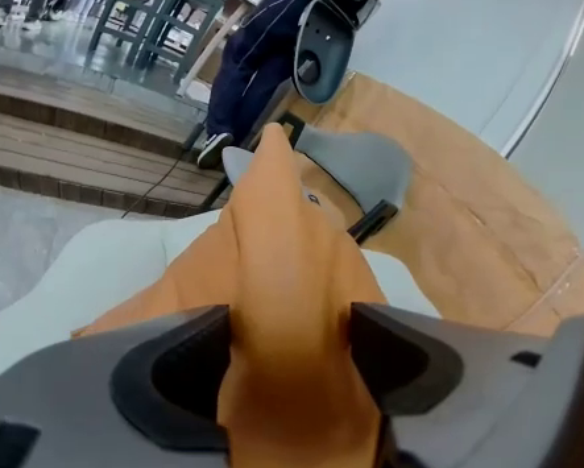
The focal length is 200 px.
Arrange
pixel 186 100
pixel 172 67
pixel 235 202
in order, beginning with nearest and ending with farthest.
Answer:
pixel 235 202, pixel 186 100, pixel 172 67

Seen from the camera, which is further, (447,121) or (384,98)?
(384,98)

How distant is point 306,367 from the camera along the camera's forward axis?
0.083 metres

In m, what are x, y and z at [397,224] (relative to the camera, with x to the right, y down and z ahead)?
(0.399, -0.028, 0.704)

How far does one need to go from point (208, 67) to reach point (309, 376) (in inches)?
102.60

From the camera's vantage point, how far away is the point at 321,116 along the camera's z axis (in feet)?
3.098

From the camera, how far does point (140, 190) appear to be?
0.658 m

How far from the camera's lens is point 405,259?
0.678 meters

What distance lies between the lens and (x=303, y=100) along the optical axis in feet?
3.362

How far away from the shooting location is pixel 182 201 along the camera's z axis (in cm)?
77.8

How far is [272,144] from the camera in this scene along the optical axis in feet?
0.382

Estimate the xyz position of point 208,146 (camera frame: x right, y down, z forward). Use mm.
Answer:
(-433, -444, 917)

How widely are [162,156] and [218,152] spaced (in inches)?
11.32

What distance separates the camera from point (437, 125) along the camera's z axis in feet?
1.932

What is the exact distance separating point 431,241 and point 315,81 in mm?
823

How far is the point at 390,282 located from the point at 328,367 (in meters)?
0.301

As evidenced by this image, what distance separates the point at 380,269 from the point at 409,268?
0.422m

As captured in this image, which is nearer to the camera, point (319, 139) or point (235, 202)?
point (235, 202)

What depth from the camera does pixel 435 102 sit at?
610 mm

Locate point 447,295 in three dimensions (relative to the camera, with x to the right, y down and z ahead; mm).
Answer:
(521, 224, 572)

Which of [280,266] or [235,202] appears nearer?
[280,266]

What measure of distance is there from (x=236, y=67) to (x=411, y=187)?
0.952 m

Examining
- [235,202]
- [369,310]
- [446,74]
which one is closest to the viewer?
[369,310]
